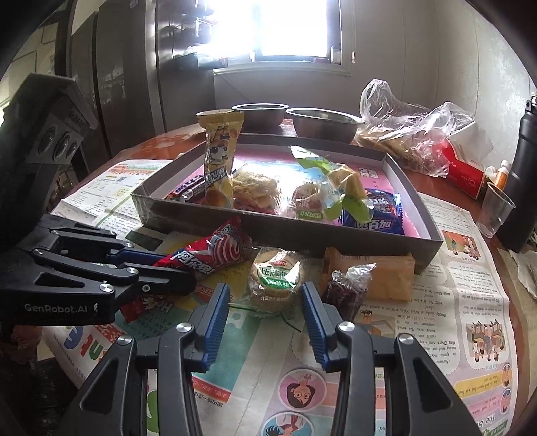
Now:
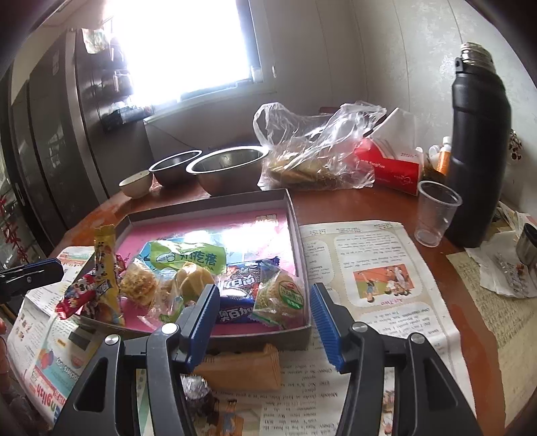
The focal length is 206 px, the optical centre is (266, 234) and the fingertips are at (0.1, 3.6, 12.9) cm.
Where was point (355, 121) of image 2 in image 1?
[448, 119]
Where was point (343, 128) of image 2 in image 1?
[440, 120]
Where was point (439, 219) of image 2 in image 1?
[494, 219]
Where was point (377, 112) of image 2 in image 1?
[464, 118]
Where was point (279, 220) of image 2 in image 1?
[379, 176]
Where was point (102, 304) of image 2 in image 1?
[213, 192]
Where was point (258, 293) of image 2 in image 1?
[394, 212]
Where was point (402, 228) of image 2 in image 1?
[469, 214]
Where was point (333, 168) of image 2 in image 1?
[420, 151]
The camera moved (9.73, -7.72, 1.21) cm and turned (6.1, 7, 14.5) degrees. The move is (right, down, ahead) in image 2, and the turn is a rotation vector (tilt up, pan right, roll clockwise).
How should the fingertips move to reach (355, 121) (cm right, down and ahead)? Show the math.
Same point in image 1: (448, 119)
Lens distortion: too large to triangulate
Depth by eye ≈ 24.3 cm
Right of the camera ≈ 12.7 cm
Down from the camera ≈ -16.1 cm
From the fingertips = (right, down, depth) - fingertips = (12.7, -16.1, 24.3) - (0.1, 3.6, 12.9) = (12.6, -19.7, 11.4) cm
Would closing now pinch that exact spot? no
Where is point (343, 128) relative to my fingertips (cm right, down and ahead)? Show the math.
Same point in image 1: (440, 120)
Lens distortion: too large to triangulate
Depth by eye ≈ 24.7 cm
Right of the camera ≈ 10.9 cm
Down from the camera ≈ -14.9 cm
From the fingertips = (right, down, depth) - fingertips = (10.9, -14.9, 24.7) - (0.1, 3.6, 12.9) = (10.8, -18.5, 11.8) cm
Would closing now pinch that exact spot? no
